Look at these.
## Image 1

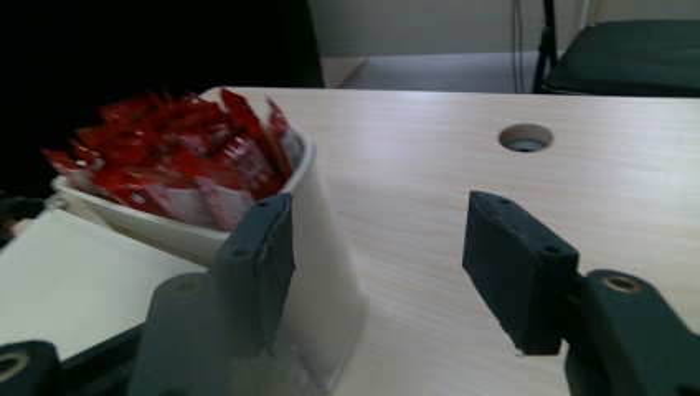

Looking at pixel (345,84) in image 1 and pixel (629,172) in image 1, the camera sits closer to pixel (629,172) in image 1.
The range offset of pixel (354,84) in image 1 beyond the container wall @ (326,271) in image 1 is 1.926 m.
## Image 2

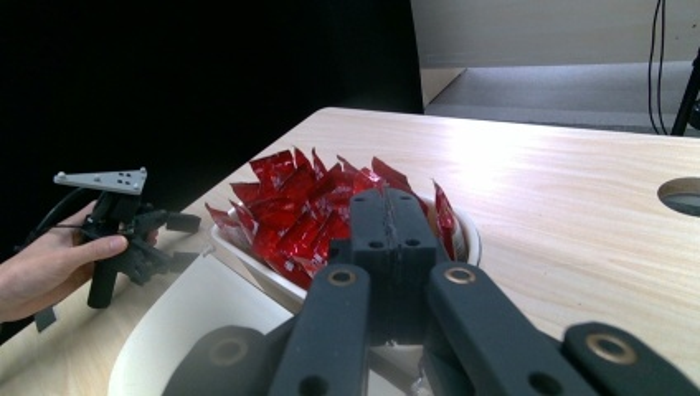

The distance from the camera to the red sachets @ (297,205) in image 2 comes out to 0.192 m.
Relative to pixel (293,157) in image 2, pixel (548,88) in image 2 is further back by 1.517 m.
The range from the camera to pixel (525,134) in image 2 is 0.429 m.
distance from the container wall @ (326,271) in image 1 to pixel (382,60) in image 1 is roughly 2.286 m
